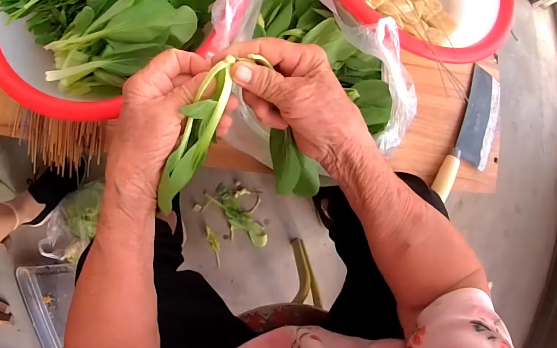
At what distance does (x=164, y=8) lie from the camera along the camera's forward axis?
1.023 ft

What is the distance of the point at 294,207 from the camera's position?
2.529 ft

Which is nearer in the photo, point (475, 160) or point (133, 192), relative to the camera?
point (133, 192)

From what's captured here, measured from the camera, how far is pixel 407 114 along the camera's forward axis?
12.15 inches

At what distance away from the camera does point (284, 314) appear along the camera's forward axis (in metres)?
0.504

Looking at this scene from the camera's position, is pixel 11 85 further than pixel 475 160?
No

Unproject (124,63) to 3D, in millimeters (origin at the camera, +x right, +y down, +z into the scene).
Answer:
(-162, -116, 316)

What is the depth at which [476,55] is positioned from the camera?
0.377m

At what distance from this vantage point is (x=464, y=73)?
19.50 inches

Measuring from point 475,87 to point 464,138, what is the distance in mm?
96

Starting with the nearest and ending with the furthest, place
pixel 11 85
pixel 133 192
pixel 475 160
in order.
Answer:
1. pixel 133 192
2. pixel 11 85
3. pixel 475 160

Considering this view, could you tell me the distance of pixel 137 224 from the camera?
0.825 ft

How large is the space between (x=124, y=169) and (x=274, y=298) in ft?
2.076

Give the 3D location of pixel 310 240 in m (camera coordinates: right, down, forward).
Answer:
(0.076, 0.154, 0.775)

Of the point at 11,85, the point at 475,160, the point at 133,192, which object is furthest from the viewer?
the point at 475,160

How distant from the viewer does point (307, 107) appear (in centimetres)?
23.5

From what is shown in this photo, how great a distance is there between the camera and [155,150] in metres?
0.233

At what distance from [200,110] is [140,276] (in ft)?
0.493

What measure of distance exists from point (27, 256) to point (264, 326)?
674mm

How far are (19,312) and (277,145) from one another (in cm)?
93.8

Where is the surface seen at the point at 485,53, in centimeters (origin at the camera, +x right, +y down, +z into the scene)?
(29.9, -15.0, 38.3)

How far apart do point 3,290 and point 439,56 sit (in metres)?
1.134
